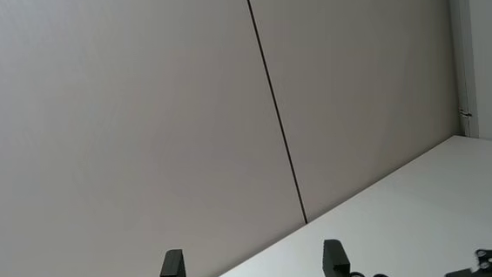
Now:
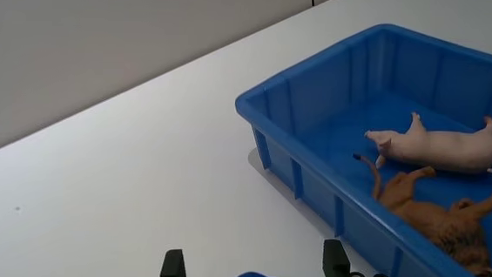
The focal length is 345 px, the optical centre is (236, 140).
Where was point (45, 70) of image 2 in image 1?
out of view
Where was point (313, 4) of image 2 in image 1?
[307, 221]
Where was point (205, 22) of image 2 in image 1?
[201, 257]
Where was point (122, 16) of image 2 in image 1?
[119, 268]
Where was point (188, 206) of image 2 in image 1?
out of view
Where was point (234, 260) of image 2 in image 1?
out of view
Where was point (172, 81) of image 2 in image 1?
out of view
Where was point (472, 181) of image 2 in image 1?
out of view
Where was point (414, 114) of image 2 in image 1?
out of view
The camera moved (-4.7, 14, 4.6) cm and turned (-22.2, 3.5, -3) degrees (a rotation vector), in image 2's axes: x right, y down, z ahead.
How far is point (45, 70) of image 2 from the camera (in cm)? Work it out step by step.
Match in image 1: out of view, so can't triangulate
Depth ~ 43.0 cm
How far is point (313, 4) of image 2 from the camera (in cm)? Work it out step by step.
Match in image 1: (307, 221)
Lens distortion: small
With the camera's turn undone = (307, 221) rotated by (22.2, -3.5, 3) degrees = (283, 88)
Disparity in y = 88 - 4 = 84 px
Pixels from centre = 88 - 140 = -52 px
Depth = (focal length * move down - pixels from centre * move ahead) / disparity = (345 * 14 - (-52) * 4.6) / 84 = (4830 - (-239.2)) / 84 = 5069.2 / 84 = 60.3 cm
